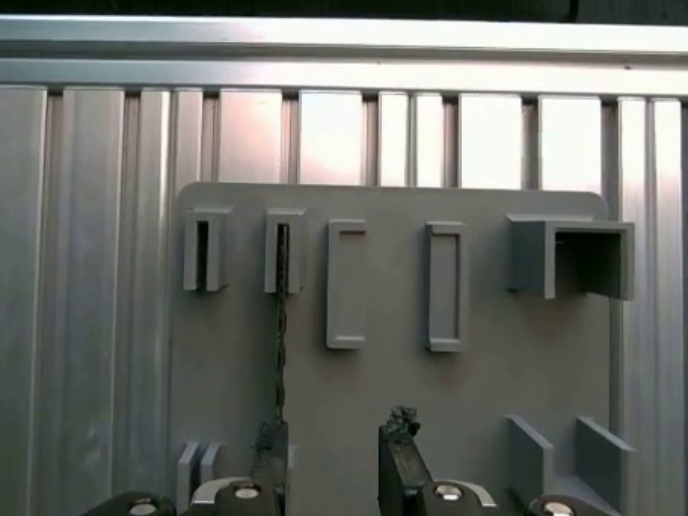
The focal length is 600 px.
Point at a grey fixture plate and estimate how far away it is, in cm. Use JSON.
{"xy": [408, 317], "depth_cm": 28.5}
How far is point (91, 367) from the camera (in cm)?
29.2
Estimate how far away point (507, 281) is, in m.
0.286
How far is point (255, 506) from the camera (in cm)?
10.8
